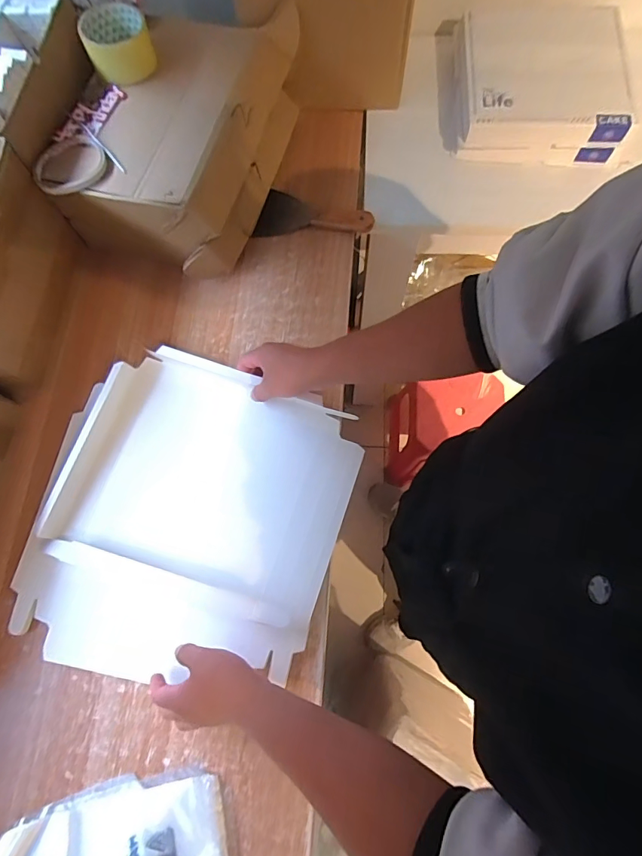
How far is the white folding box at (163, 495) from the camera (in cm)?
51.7
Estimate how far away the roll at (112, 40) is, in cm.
56.9
